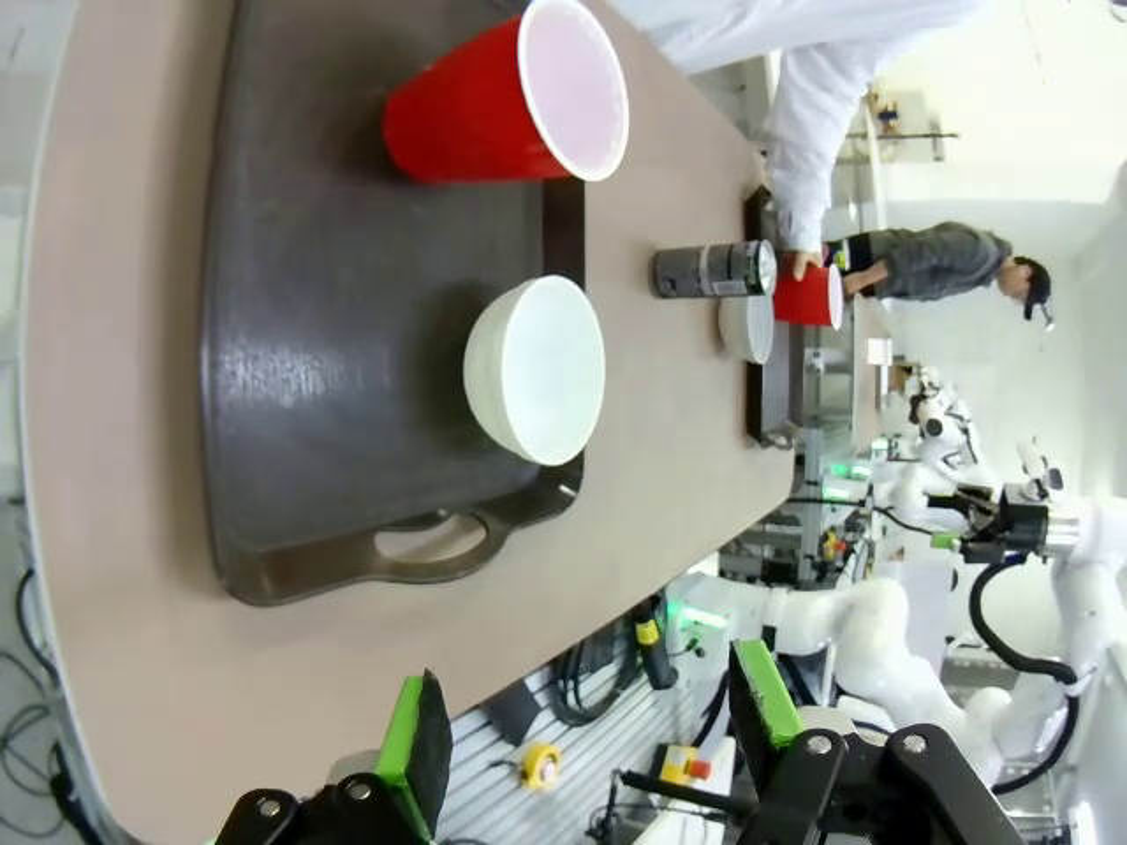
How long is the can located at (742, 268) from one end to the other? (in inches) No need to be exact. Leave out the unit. 5
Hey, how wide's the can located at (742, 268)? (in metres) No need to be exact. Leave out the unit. 0.05
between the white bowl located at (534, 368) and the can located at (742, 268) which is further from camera can
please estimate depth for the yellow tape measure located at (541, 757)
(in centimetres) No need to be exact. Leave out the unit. 73
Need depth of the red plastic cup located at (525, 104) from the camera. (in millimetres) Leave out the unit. 248
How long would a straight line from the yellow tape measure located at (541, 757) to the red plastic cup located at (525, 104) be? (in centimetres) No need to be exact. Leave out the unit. 73
